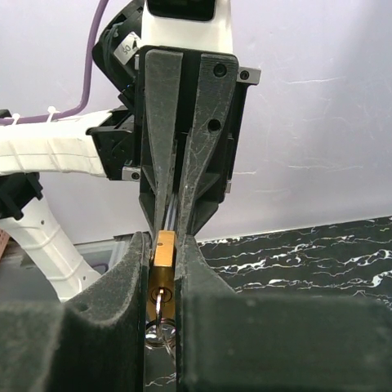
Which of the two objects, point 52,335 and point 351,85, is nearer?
point 52,335

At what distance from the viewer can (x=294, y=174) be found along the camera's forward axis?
81.0 centimetres

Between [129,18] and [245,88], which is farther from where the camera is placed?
[129,18]

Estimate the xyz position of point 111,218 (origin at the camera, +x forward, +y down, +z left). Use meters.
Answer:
(0.900, 0.057, 0.216)

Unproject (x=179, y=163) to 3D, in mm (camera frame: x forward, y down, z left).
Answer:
(217, -20, 10)

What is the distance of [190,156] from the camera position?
20.3cm

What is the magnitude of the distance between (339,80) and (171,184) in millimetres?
606

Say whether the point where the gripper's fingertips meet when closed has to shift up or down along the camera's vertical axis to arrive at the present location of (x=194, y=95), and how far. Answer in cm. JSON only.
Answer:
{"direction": "up", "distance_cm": 8.0}

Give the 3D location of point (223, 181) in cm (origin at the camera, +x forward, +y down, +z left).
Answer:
(24.9, -1.0, -1.9)

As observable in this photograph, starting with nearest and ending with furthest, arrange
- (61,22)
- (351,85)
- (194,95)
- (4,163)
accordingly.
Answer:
(194,95) < (4,163) < (61,22) < (351,85)

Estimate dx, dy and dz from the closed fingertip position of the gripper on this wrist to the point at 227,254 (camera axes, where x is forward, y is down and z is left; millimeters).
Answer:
(664, 114, -84)

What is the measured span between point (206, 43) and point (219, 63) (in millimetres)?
24

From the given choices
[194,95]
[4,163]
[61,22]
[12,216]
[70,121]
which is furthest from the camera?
[61,22]

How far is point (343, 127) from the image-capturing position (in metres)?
0.744

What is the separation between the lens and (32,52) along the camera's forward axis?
67.0 centimetres

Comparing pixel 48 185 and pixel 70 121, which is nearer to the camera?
pixel 70 121

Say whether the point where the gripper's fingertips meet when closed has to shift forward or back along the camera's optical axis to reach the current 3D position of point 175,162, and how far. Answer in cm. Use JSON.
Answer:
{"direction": "forward", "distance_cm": 6.8}

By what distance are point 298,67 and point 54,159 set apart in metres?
0.495

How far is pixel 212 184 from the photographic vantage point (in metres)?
0.241

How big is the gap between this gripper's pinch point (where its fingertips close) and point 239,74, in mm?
129

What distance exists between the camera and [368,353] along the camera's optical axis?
1.22 inches

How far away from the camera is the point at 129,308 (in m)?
0.072

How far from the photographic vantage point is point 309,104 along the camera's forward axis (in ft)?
2.352

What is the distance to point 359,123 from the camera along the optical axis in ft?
2.419

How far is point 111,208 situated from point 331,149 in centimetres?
53.2

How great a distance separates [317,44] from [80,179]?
577 millimetres

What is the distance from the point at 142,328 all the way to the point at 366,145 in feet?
2.616
